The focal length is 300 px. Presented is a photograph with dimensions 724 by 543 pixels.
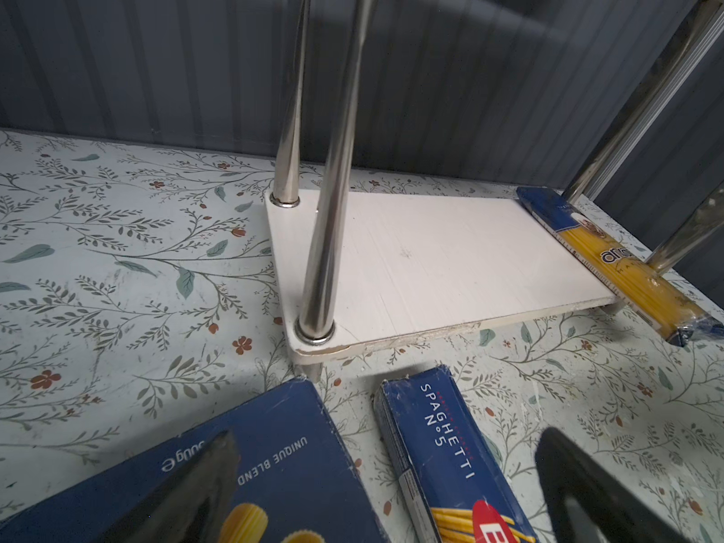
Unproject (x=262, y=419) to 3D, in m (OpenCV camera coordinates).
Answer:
(-0.055, 0.077, 0.175)

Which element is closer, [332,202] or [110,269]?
[332,202]

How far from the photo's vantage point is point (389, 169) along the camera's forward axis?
0.64 m

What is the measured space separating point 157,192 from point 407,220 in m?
0.31

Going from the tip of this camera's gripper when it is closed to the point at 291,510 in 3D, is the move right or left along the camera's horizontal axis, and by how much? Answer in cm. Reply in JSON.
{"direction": "left", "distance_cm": 4.1}

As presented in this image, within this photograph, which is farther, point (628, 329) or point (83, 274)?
point (628, 329)

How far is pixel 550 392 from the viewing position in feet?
1.03

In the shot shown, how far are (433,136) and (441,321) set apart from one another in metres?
0.46

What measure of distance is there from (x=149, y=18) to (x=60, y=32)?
10.0 cm

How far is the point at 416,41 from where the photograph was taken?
48.7cm

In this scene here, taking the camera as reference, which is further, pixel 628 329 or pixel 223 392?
pixel 628 329

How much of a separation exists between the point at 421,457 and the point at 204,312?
225mm

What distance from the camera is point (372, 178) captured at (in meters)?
0.56

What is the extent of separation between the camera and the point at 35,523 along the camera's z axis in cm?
13.4

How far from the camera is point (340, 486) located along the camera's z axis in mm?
160

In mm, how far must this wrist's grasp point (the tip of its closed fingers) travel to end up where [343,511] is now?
87

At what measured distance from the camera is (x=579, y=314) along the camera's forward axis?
418mm

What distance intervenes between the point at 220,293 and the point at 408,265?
19.0 centimetres

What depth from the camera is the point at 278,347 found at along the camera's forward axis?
11.37 inches

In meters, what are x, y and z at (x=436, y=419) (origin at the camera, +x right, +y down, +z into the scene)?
(0.058, 0.105, 0.228)

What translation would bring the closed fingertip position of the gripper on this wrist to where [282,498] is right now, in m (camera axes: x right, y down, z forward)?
(-0.046, 0.054, 0.060)

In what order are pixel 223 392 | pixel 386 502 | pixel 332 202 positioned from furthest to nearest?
pixel 223 392 > pixel 386 502 > pixel 332 202

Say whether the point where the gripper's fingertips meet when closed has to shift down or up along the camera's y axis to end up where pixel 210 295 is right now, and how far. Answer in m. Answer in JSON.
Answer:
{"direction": "up", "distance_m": 0.029}

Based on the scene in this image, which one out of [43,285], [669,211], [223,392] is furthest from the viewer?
[669,211]

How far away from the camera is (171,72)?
451 mm

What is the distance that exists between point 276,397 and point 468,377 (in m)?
0.20

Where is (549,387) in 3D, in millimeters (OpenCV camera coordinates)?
(206, 119, 317)
